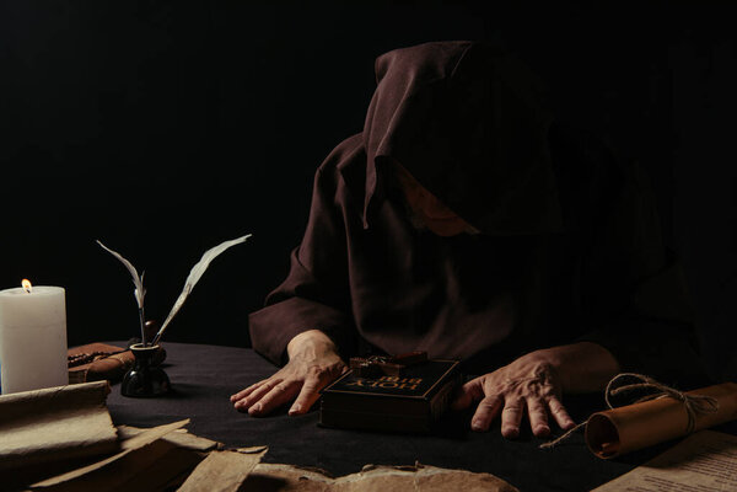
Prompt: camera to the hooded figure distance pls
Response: 175 cm

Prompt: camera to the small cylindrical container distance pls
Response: 150 cm

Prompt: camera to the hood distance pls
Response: 159 cm

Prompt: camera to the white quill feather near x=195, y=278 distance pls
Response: 154 cm

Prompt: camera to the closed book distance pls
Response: 133 cm

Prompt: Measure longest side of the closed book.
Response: 19 cm

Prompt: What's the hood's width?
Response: 35 cm

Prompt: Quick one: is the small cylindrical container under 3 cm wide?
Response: No

